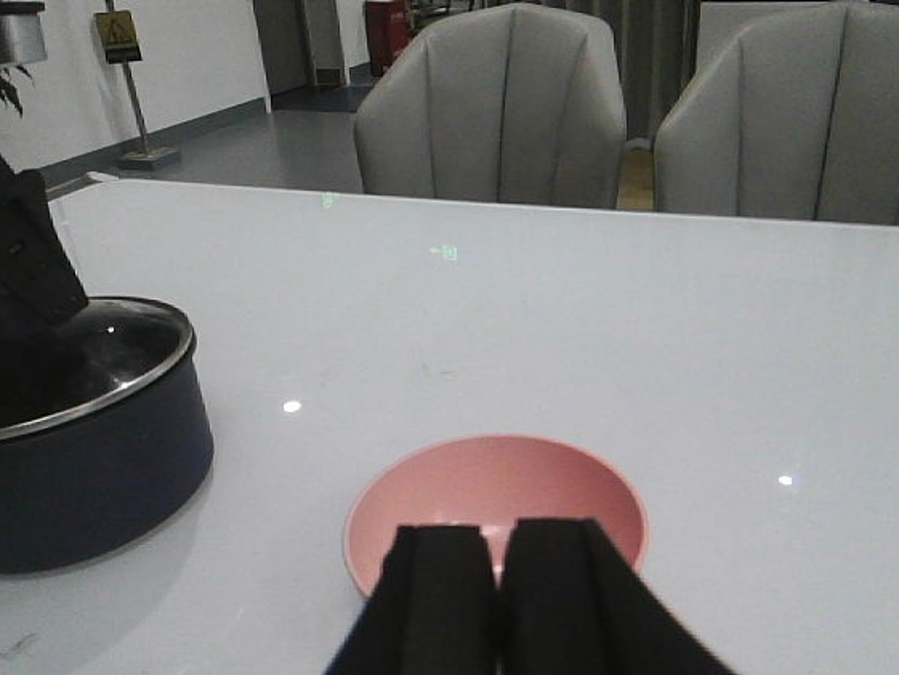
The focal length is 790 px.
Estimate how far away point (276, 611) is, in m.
0.39
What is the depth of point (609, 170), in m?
1.22
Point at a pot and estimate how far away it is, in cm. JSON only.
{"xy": [90, 428], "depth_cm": 38.4}
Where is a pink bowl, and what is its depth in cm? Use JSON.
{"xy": [486, 481], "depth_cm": 41.1}
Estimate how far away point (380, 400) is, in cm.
55.6
